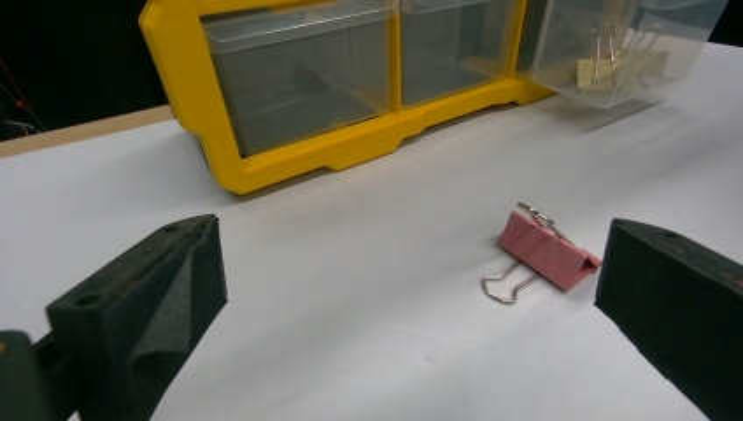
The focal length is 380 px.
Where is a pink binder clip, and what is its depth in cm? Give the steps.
Position in the image: (561, 264)
Opposite edges: (509, 304), (561, 232)
Size in pixels = √((561 − 509)² + (304 − 232)²) = 89 px
Actual size ≈ 4.2 cm
Depth = focal length × actual size ÷ size in pixels = 380 × 4.2 ÷ 89 = 17.9 cm
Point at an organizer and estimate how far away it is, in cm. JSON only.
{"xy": [621, 46], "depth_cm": 25.6}
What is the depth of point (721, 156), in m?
0.268
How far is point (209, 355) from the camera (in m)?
0.162
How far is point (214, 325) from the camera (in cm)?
17.3
